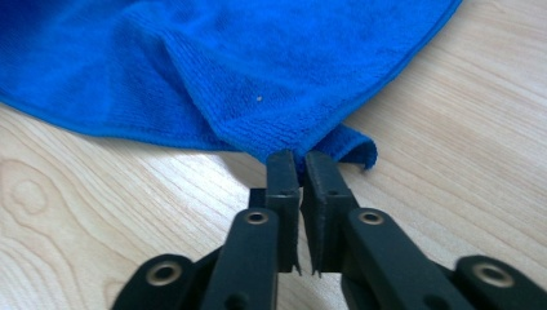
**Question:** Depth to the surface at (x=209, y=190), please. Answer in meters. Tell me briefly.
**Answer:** The z-distance from the camera to the surface at (x=209, y=190) is 0.14m.

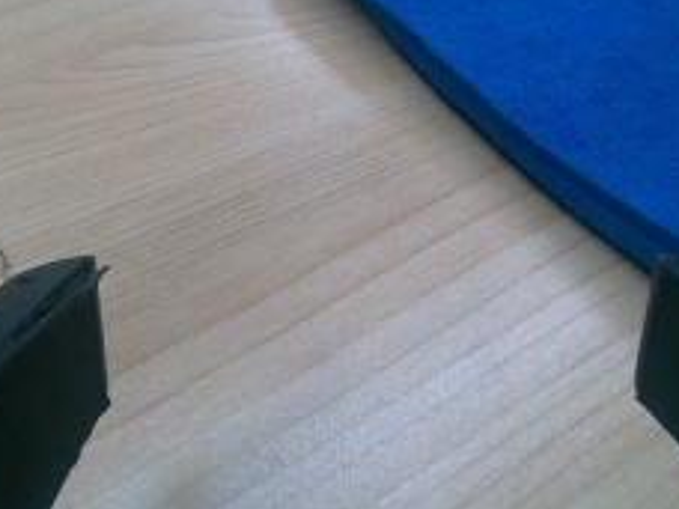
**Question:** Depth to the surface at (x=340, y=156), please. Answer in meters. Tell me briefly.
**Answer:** The z-distance from the camera to the surface at (x=340, y=156) is 0.18m.

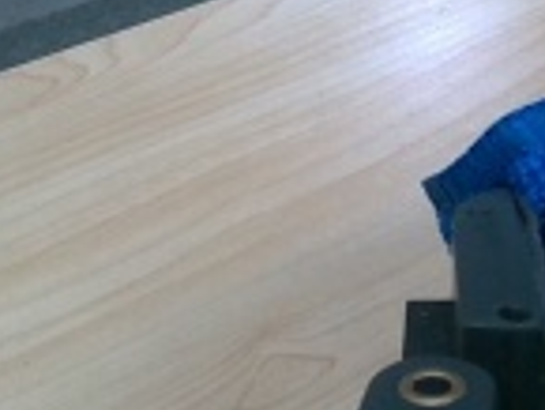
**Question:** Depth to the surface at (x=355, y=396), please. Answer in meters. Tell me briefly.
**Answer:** The z-distance from the camera to the surface at (x=355, y=396) is 0.24m.

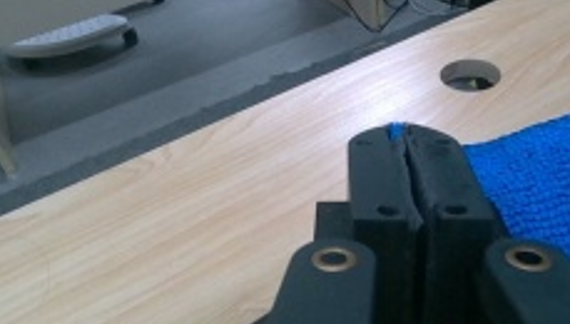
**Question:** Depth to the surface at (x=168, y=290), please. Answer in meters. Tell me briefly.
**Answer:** The z-distance from the camera to the surface at (x=168, y=290) is 0.32m.

